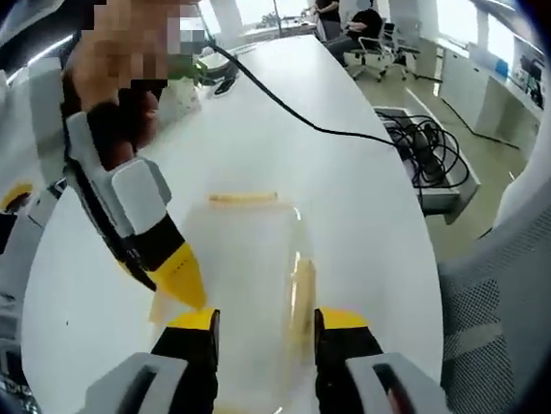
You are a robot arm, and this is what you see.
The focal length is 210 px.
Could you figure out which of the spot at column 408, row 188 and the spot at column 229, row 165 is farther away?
The spot at column 229, row 165.
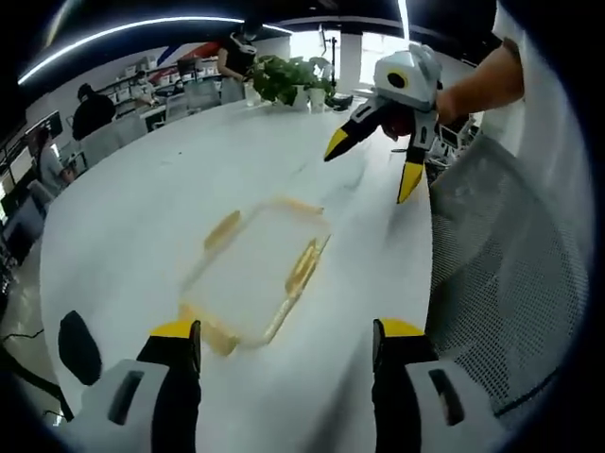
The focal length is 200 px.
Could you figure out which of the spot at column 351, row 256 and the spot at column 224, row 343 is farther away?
The spot at column 351, row 256.
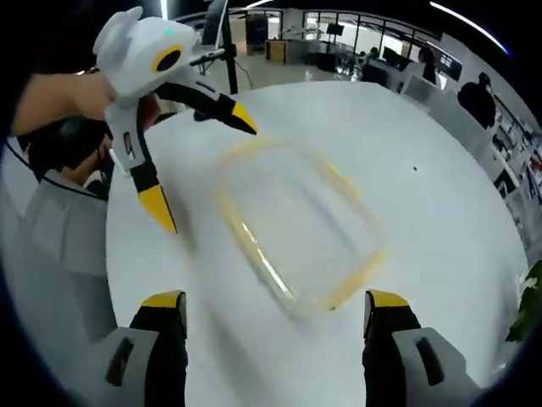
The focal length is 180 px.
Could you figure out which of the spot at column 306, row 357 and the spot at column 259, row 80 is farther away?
The spot at column 259, row 80.
